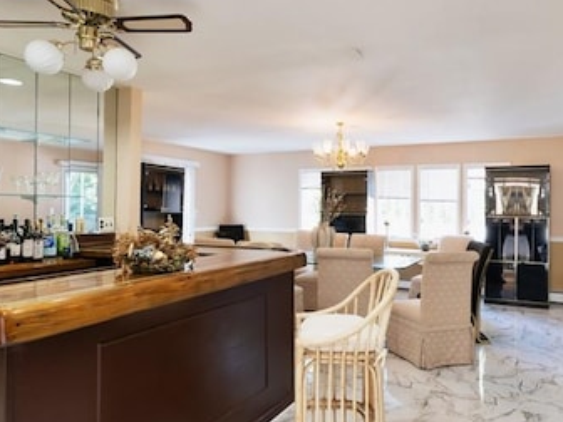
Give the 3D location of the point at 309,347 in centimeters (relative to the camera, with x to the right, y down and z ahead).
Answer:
(12, 58, 191)

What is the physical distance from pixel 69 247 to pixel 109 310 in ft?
6.45

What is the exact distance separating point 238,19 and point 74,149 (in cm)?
192

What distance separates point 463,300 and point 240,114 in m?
3.03

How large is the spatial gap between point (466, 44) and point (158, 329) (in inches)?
97.3

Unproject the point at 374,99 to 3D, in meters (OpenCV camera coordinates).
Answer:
(0.89, -1.05, 4.28)

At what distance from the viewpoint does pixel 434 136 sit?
6.41 meters

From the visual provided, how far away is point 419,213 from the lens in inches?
284

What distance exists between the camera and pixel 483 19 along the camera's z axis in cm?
248

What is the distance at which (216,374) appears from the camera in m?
2.35

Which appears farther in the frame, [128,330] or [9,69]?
[9,69]

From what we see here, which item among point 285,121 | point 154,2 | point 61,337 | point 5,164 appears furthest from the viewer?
point 285,121

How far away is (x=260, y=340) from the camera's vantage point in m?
2.70

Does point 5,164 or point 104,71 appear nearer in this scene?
point 104,71

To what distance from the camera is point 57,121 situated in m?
3.69

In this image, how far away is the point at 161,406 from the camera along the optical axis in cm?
202

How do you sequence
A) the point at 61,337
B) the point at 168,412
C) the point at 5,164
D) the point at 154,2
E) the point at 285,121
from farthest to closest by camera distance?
the point at 285,121, the point at 5,164, the point at 154,2, the point at 168,412, the point at 61,337

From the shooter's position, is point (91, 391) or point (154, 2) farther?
point (154, 2)

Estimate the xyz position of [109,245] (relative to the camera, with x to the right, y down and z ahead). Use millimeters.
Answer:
(-1308, 269, 3618)

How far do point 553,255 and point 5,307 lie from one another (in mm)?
6818

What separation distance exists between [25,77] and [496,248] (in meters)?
5.80

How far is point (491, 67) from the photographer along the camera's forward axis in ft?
10.8

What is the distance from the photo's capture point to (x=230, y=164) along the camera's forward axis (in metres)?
8.90
